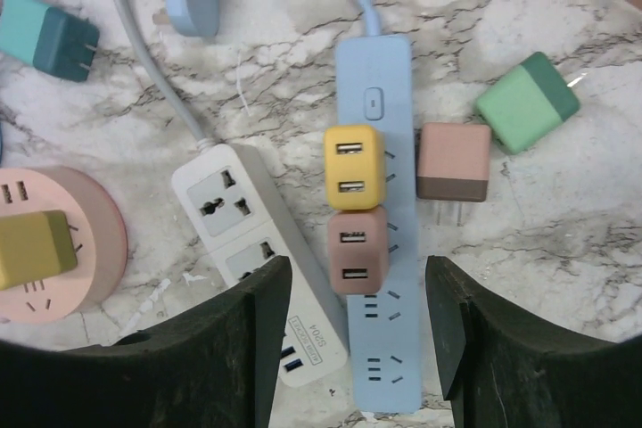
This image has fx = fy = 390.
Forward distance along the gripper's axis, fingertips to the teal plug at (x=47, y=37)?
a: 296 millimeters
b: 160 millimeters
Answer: b: 160 millimeters
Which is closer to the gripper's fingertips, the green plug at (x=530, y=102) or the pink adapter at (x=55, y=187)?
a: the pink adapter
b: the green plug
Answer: b: the green plug
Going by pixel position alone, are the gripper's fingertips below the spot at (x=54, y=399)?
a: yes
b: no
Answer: b: no
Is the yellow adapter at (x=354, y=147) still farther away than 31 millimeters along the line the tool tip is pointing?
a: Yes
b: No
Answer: a: Yes
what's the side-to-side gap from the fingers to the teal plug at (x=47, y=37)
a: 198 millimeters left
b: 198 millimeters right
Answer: a: 198 millimeters left
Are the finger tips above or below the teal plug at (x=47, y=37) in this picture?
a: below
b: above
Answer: a: below
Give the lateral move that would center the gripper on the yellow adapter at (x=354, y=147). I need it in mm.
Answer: 3 millimeters left
